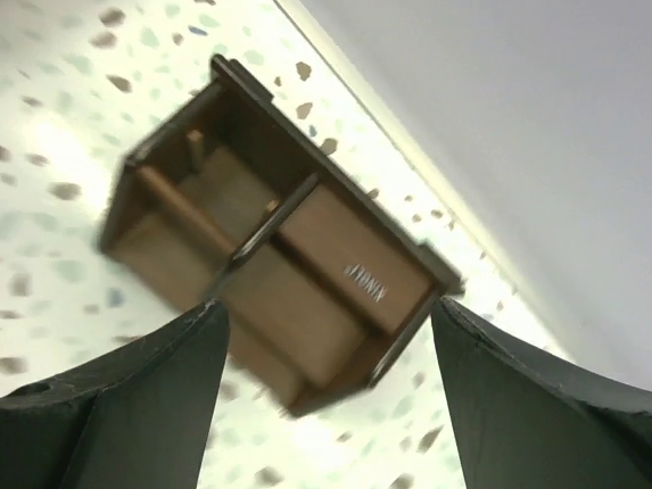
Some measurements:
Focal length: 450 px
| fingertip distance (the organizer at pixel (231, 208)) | 207 millimetres |
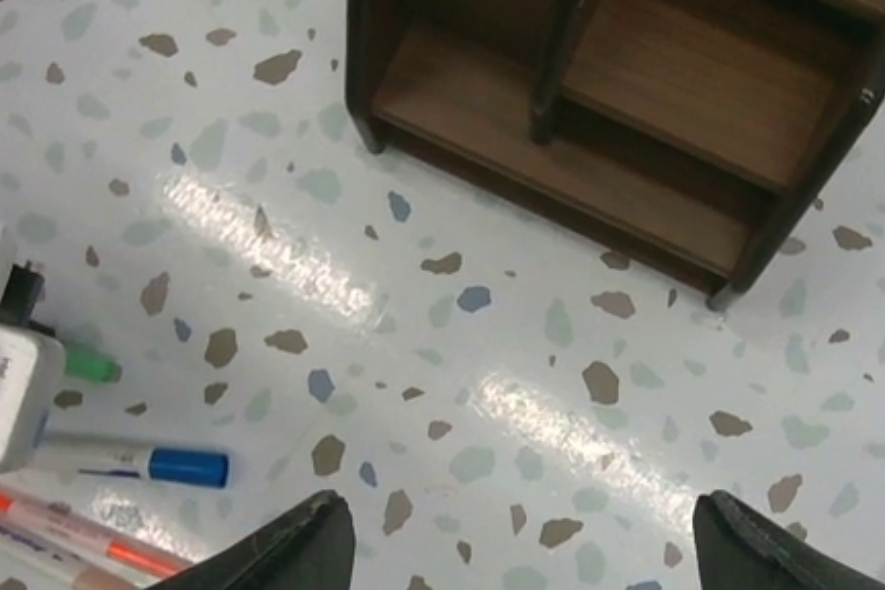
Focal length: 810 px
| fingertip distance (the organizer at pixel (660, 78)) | 210 millimetres |
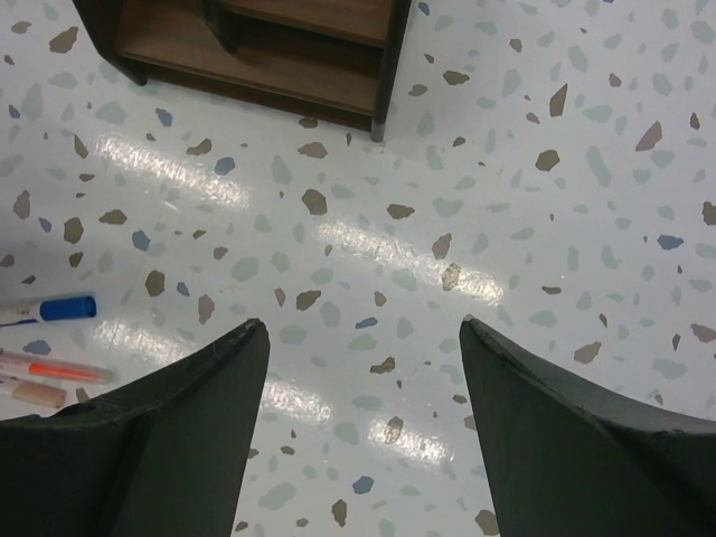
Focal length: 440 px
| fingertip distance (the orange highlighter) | 298 millimetres |
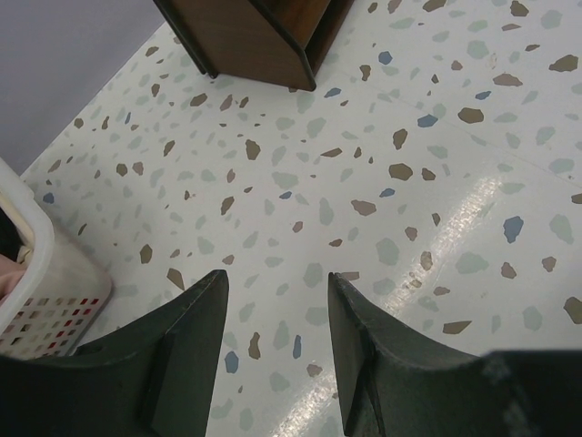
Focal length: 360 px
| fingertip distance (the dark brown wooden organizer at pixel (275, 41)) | 226 millimetres |
